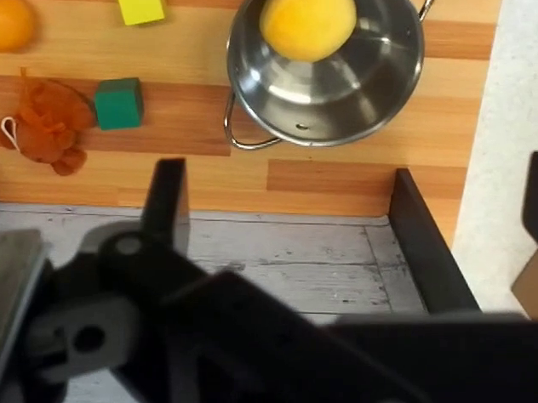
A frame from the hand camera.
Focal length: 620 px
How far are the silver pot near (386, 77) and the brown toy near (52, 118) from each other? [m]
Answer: 0.243 meters
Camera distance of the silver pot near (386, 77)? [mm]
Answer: 446 millimeters
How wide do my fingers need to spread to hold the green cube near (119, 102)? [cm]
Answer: 3.4 centimeters
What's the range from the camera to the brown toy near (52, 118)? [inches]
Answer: 17.8 inches
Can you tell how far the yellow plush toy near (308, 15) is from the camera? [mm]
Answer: 414 millimeters
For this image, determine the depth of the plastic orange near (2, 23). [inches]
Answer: 16.5 inches
